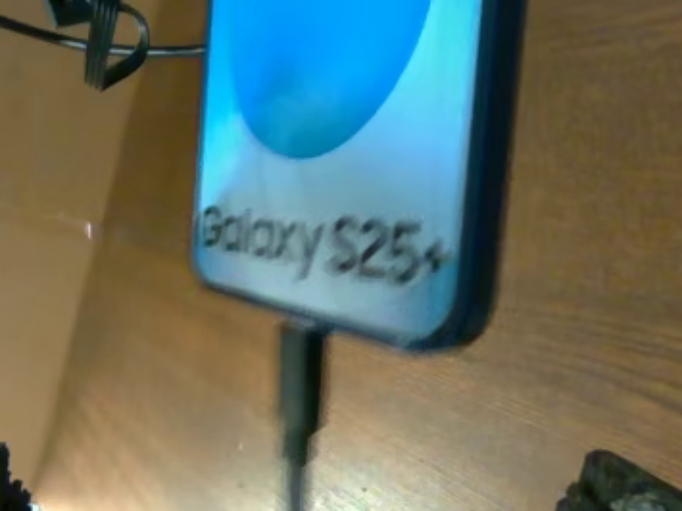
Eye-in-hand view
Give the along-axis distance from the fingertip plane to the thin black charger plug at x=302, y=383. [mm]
24 millimeters.

